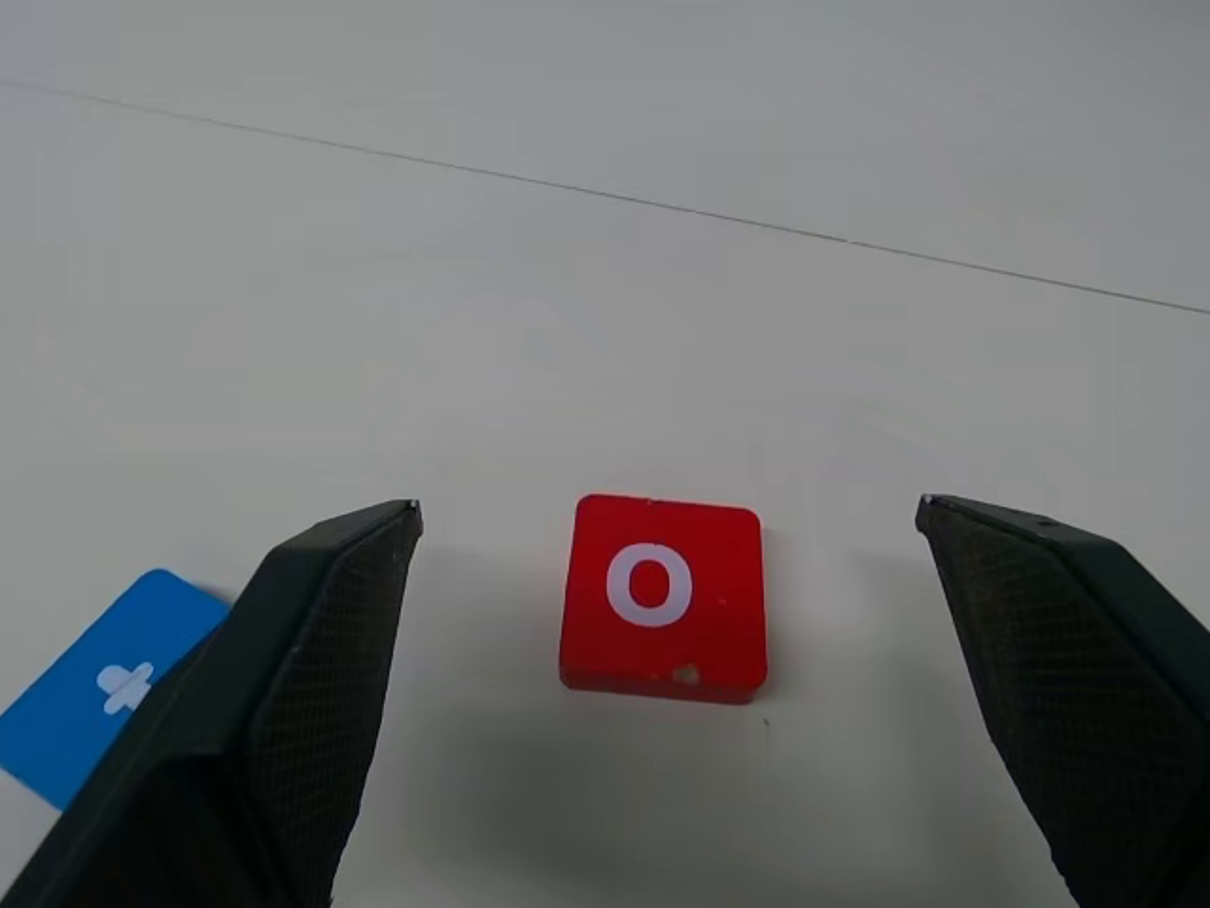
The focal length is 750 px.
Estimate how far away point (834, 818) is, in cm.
10.8
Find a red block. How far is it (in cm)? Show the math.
Pixel: (666, 577)
Edges: (568, 589), (763, 608)
Span in the image = √((763 − 568)² + (608 − 589)²) = 196 px
Actual span ≈ 3.0 cm
Depth = focal length × actual span / span in the image = 750 × 3.0 / 196 = 11.5 cm
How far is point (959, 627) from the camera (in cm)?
9.4
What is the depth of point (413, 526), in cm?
9.9
